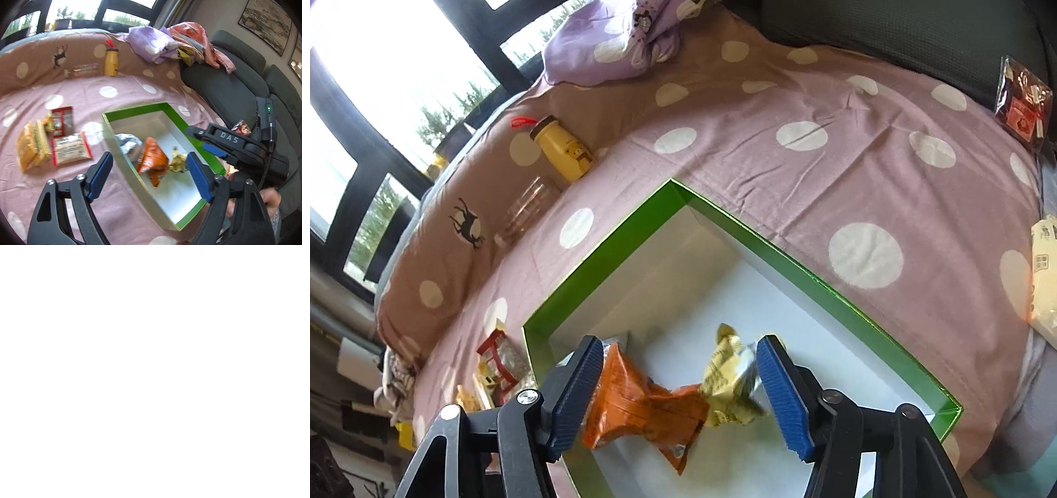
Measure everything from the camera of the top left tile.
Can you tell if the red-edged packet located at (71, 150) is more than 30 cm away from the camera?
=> no
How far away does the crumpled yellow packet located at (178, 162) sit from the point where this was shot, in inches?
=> Around 10.0 in.
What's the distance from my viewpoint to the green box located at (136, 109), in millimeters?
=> 296 mm.
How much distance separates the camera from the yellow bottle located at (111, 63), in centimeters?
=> I'd estimate 46.7 cm.
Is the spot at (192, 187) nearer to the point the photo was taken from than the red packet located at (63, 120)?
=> no
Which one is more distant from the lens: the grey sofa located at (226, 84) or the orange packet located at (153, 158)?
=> The farther one is the grey sofa.
